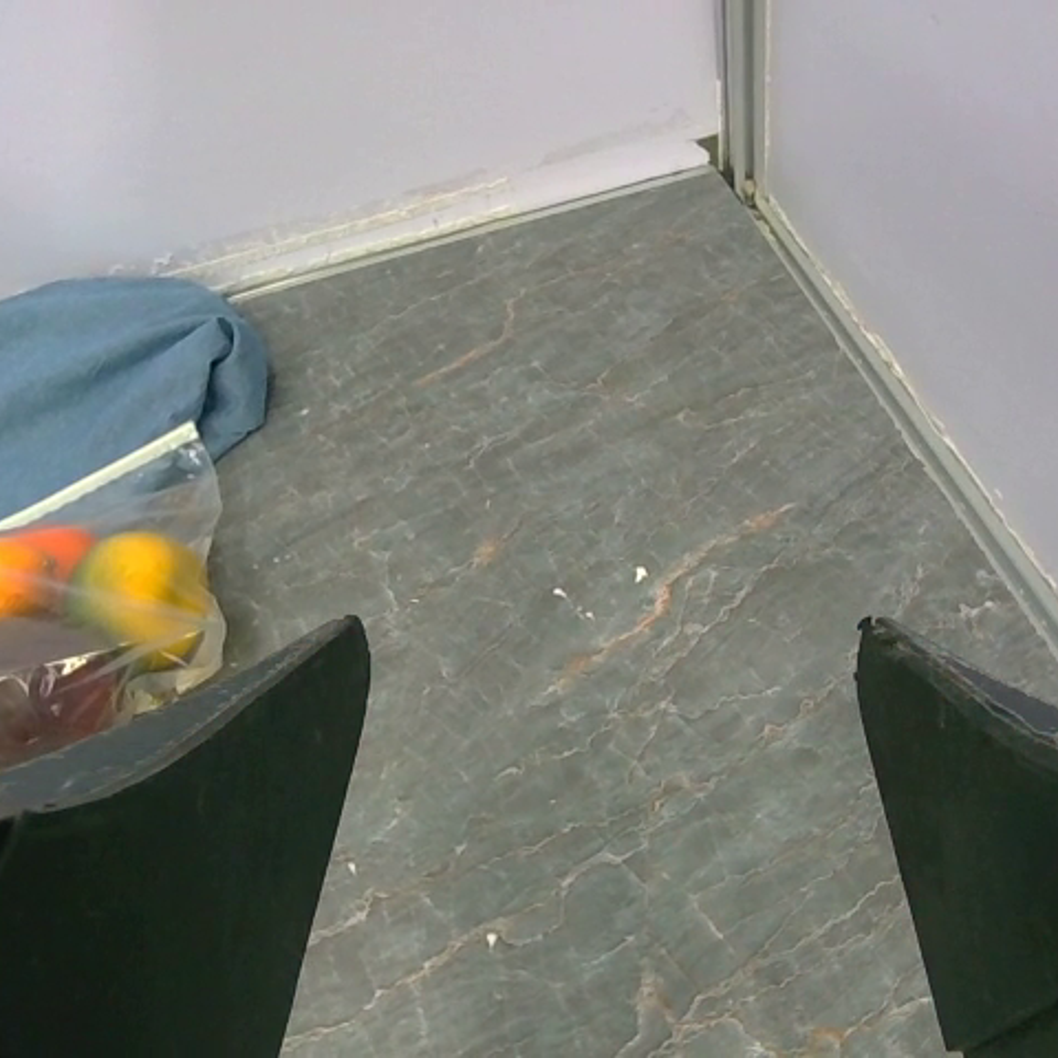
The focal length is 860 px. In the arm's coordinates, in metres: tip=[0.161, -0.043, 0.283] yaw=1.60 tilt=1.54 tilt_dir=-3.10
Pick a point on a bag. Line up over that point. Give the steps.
Bag: pixel (69, 618)
Going straight down, the gripper lands at: (705, 954)
Offset right in the image ≈ -0.305 m
Offset up in the image ≈ 0.146 m
Image right, in the arm's axes = (cos(yaw), sin(yaw)) = (cos(1.60), sin(1.60)) = (-0.029, 1.000)
Image up, in the arm's axes = (-sin(yaw), cos(yaw)) = (-1.000, -0.029)
Move = offset right · image right + offset up · image up = -0.305 · (-0.029, 1.000) + 0.146 · (-1.000, -0.029) = (-0.137, -0.309) m
New position = tip + move = (0.161, -0.043) + (-0.137, -0.309) = (0.024, -0.352) m
Distance to move = √((-0.137)² + (-0.309)²) = 0.338 m
Lined up already (within 0.02 m)? 0.338 ≥ 0.02, so no
